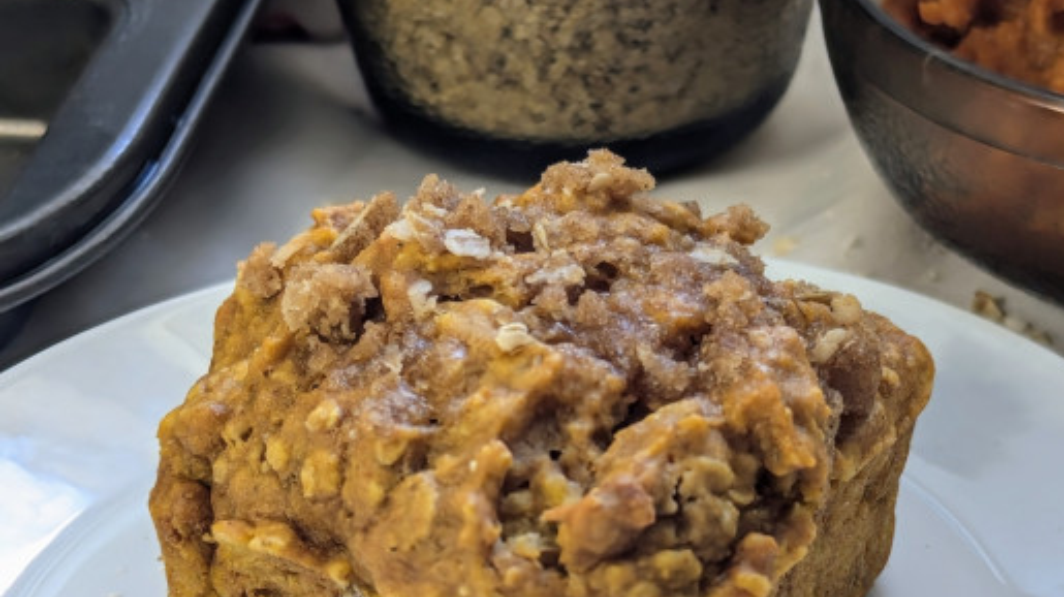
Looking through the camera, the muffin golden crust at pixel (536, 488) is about 27.9 centimeters away.
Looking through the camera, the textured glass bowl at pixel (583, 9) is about 40.6 centimeters away.
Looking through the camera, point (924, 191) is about 38.0 centimeters away.
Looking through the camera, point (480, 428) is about 28.1 centimeters away.
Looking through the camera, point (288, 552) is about 29.0 centimeters away.
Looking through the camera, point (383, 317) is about 30.0 centimeters away.
